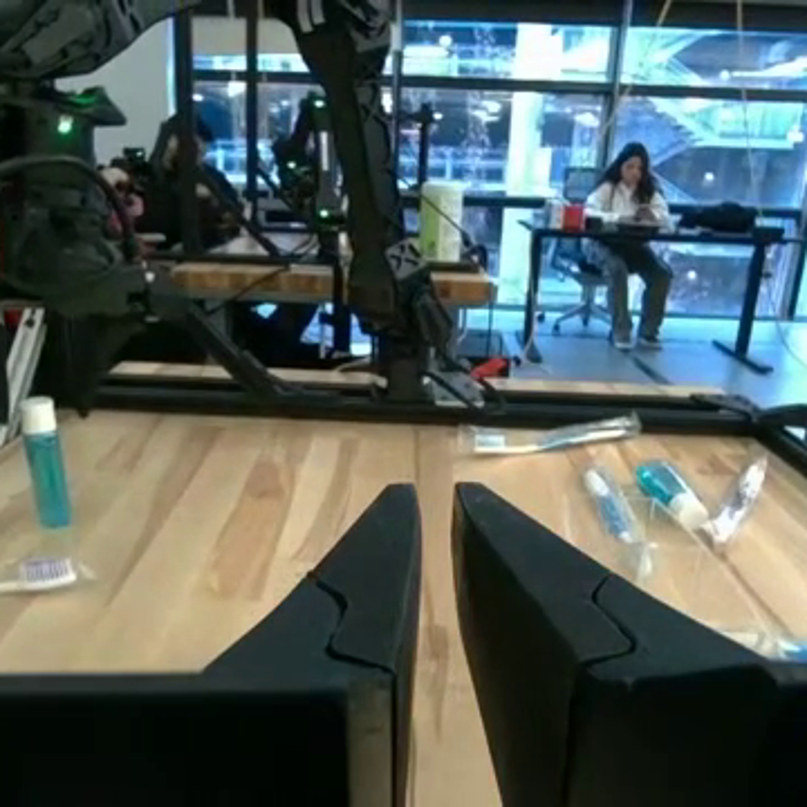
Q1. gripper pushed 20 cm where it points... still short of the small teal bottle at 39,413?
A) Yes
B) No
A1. A

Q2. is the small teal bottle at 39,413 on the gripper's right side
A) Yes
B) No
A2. B

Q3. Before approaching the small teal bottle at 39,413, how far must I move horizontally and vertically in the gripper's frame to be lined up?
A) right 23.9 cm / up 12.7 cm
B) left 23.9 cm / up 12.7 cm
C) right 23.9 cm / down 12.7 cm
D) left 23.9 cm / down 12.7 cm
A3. D

